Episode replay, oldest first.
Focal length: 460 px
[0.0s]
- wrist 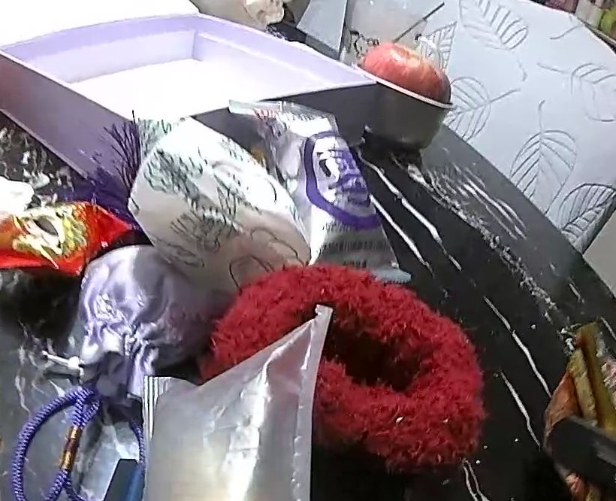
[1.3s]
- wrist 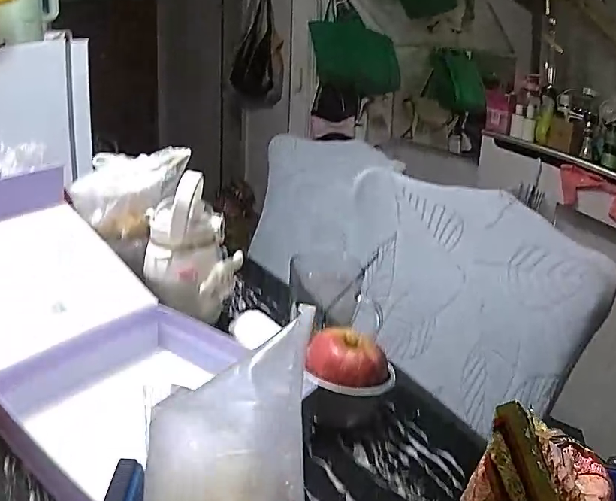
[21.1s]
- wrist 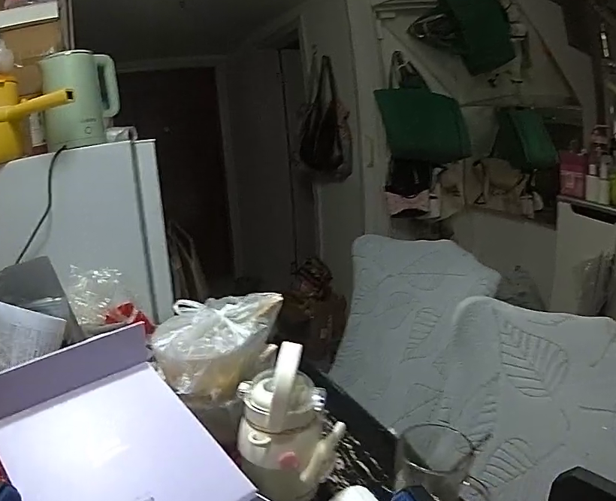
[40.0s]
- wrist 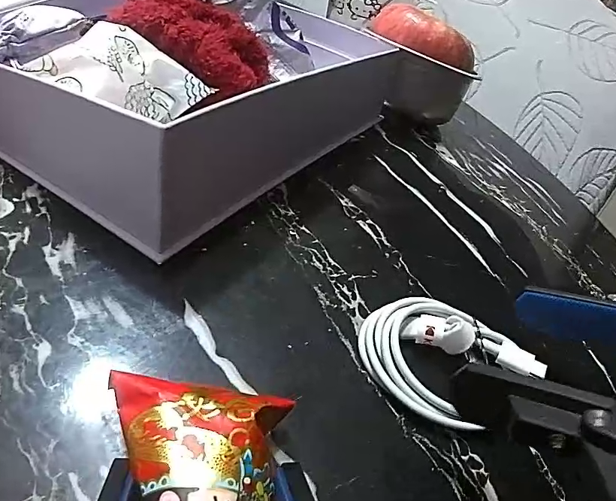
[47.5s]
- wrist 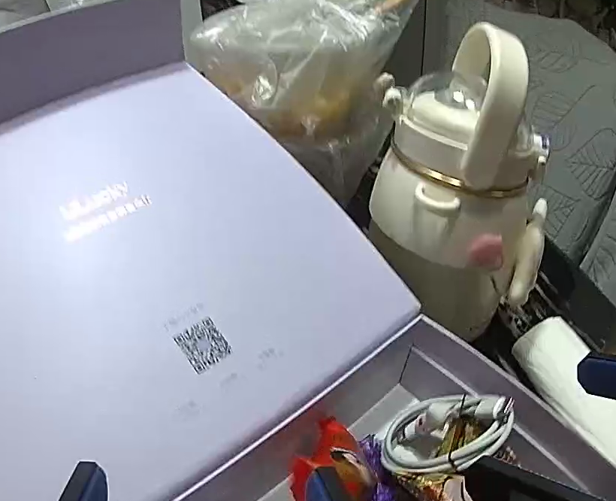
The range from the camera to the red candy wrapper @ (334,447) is 18 cm.
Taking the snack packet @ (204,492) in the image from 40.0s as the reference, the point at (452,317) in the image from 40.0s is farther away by 9 cm.
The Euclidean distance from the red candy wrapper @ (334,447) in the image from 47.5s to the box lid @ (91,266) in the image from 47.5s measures 13 cm.
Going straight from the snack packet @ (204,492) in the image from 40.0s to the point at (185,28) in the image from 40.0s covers 22 cm.
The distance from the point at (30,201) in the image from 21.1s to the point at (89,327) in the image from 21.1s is 41 cm.
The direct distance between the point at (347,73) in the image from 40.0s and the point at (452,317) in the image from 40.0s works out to 14 cm.
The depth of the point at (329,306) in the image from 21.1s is 256 cm.
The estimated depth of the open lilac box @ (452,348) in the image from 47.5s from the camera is 23 cm.
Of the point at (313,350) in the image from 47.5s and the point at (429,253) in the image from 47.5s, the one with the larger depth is the point at (429,253) in the image from 47.5s.
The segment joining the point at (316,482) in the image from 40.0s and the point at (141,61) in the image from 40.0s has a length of 21 cm.
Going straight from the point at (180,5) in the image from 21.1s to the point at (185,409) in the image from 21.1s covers 244 cm.
